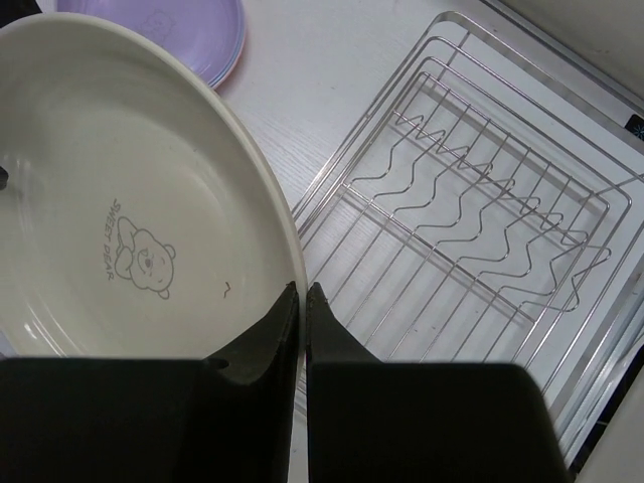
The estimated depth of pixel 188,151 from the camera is 16.8 centimetres.
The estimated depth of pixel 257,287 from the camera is 17.1 centimetres.
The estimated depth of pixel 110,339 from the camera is 21.1 centimetres.
